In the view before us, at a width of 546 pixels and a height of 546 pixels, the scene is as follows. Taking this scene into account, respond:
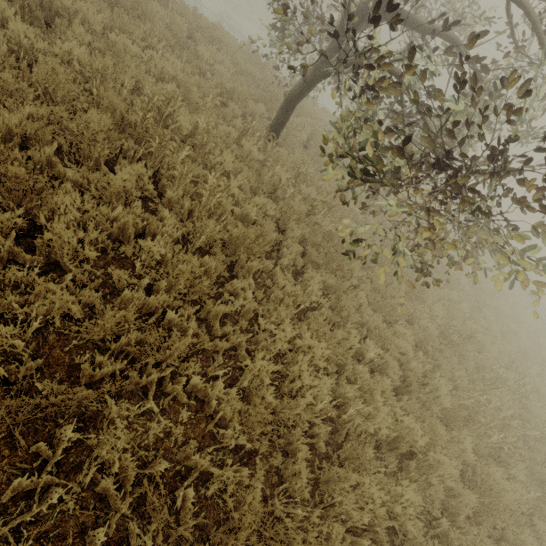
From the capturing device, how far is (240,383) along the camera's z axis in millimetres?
3627

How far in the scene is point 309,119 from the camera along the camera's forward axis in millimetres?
11745

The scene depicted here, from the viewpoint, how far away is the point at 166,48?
25.4ft

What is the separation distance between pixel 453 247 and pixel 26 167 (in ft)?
17.2

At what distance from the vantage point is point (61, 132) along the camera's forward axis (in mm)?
3844

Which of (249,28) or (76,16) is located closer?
(76,16)

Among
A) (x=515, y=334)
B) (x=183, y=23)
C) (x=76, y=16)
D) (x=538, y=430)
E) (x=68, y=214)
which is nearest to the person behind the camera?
(x=68, y=214)

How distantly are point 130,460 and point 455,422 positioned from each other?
6238mm

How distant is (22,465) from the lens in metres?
2.17

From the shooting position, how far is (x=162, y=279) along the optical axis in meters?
3.61

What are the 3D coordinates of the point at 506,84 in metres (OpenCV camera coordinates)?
(2.26, -1.82, 2.73)

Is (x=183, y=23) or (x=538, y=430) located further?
(x=183, y=23)

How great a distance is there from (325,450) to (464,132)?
545cm

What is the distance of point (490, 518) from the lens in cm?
452

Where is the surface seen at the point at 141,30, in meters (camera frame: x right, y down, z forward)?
(-3.23, -5.97, 7.11)

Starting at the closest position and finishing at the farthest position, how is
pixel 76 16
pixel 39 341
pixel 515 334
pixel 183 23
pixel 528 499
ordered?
pixel 39 341 → pixel 528 499 → pixel 76 16 → pixel 183 23 → pixel 515 334

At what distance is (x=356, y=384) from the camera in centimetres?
473

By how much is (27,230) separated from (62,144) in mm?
1497

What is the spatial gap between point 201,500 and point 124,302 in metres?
2.19

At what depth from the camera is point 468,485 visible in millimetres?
4943

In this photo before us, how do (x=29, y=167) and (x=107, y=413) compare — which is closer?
(x=107, y=413)

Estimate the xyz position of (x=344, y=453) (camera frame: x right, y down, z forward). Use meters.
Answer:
(0.96, 2.41, 3.78)

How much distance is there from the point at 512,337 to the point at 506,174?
11.1 m
